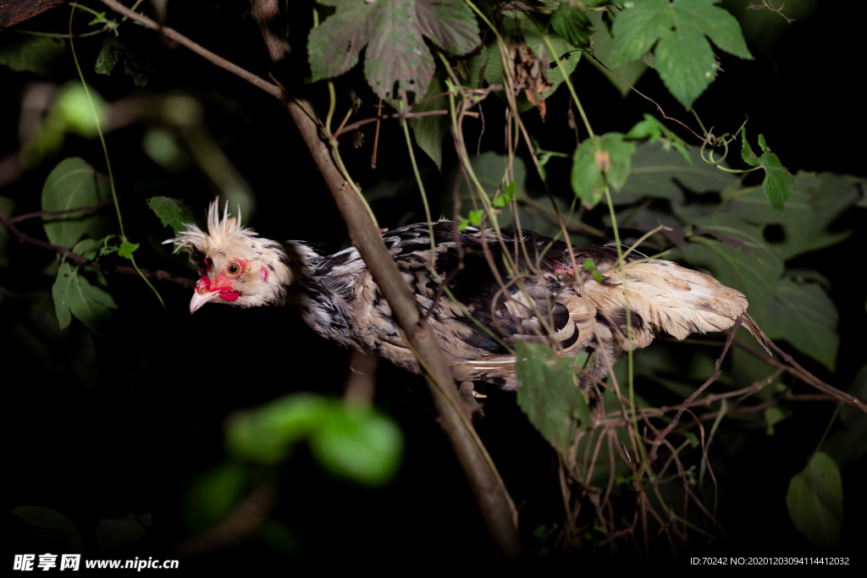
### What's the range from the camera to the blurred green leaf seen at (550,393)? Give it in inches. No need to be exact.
I'd say 15 inches.

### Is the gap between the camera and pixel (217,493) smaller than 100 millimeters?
no

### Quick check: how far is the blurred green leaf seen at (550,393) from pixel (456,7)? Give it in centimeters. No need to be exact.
I'd say 28 centimeters.

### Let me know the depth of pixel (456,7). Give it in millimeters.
Its depth is about 413 millimeters.

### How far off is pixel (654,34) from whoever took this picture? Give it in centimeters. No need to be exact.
36 centimeters or so.

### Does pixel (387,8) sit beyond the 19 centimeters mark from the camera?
yes

